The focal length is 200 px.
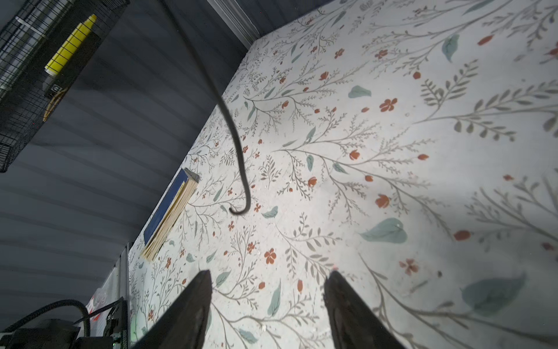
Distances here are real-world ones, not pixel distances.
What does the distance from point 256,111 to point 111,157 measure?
42.6 cm

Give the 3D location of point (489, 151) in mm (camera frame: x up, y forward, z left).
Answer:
(12, 137, -155)

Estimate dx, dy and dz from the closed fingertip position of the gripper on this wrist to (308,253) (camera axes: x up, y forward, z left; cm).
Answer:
(-2.7, 9.9, -4.0)

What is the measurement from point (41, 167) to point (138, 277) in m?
0.335

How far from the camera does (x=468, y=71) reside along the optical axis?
0.552 feet

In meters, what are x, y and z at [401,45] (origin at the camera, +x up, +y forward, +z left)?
(0.136, 0.228, -0.155)

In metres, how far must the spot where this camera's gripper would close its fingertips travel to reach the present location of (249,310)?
0.149

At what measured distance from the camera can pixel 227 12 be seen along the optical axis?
60.4 cm

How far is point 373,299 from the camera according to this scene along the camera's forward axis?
0.144 m

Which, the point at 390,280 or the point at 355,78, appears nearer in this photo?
the point at 390,280

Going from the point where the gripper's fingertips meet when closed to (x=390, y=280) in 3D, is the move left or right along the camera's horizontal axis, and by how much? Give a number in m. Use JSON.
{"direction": "right", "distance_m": 0.090}

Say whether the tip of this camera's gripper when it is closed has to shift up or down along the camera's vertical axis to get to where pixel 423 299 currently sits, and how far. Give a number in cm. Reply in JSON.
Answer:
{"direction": "down", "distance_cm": 2.8}

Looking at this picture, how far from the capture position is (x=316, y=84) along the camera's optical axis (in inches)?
12.06

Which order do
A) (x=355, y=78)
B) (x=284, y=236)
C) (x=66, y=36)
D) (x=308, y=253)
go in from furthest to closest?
(x=66, y=36) → (x=355, y=78) → (x=284, y=236) → (x=308, y=253)

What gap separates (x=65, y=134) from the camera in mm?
467

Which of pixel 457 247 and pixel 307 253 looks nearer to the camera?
pixel 457 247

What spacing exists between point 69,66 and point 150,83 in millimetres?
207

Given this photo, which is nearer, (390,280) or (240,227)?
(390,280)

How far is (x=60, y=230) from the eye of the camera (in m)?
0.501

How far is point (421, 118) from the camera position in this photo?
0.178 metres

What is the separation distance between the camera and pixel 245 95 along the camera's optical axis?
480mm

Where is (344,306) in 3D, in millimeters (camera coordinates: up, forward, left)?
(-46, 71, -28)

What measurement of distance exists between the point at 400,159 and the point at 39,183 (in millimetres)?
719

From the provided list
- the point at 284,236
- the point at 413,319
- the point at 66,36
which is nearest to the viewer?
the point at 413,319

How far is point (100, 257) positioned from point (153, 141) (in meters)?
0.349

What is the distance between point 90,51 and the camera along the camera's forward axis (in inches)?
14.04

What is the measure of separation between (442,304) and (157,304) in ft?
1.295
